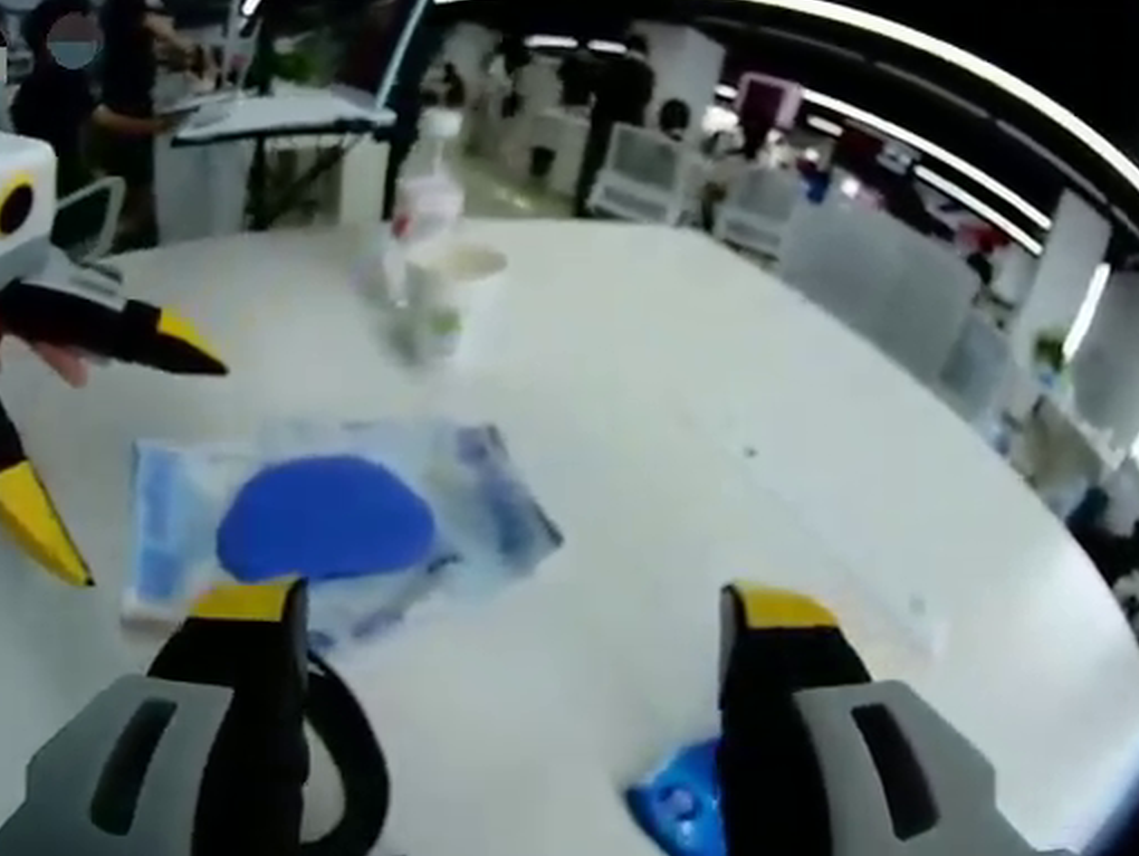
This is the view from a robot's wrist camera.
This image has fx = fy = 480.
i need the depth for the paper cup @ 452,280
[cm] Return JSON.

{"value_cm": 30.8}

length the paper cup @ 452,280 please
[cm] Return JSON.

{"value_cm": 8.7}

Give me the width of the paper cup @ 452,280, please. [cm] Return JSON.

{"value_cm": 6.2}

